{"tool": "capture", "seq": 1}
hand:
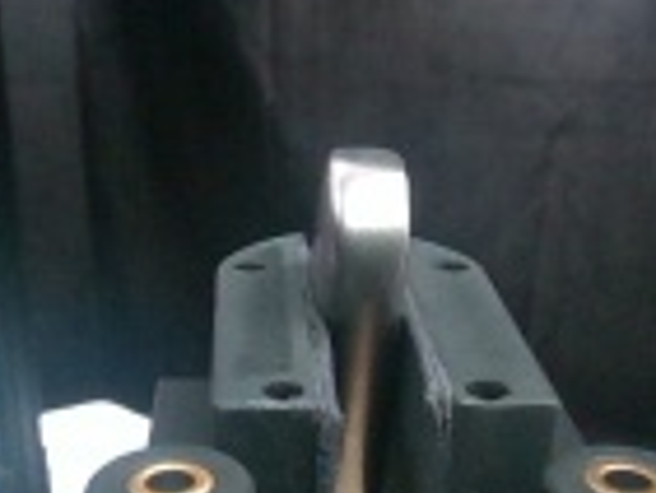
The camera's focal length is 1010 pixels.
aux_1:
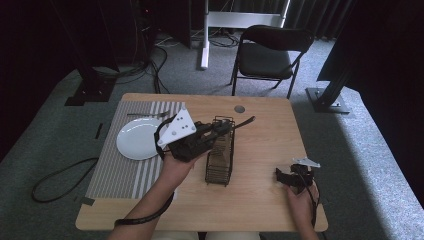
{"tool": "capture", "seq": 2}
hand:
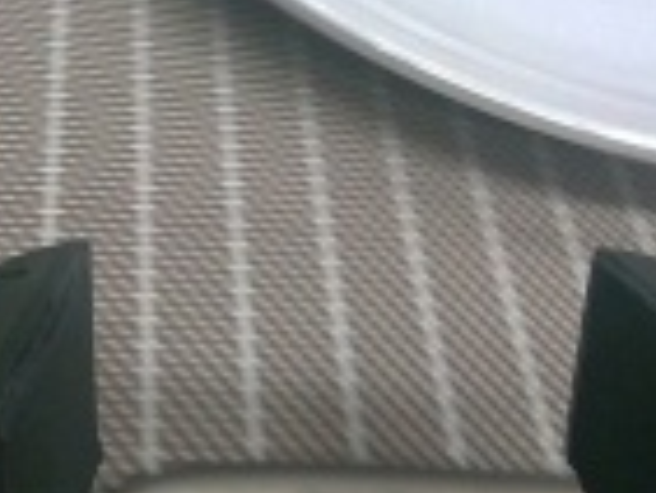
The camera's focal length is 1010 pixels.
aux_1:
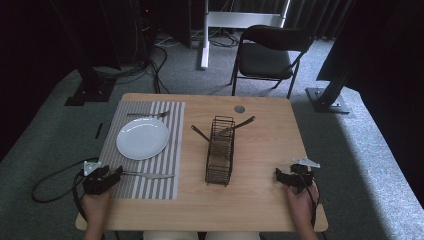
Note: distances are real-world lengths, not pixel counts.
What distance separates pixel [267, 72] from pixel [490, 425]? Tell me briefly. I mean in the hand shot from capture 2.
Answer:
Straight-line distance, pixel [267, 72] to pixel [490, 425]: 0.07 metres.
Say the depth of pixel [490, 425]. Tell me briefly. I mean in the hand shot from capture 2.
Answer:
In camera coordinates, pixel [490, 425] has a depth of 0.14 metres.
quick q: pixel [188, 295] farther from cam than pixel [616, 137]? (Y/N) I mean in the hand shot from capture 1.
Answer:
Y
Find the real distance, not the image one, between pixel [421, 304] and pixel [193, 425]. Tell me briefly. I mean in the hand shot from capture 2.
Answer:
Pixel [421, 304] and pixel [193, 425] are 0.04 metres apart.
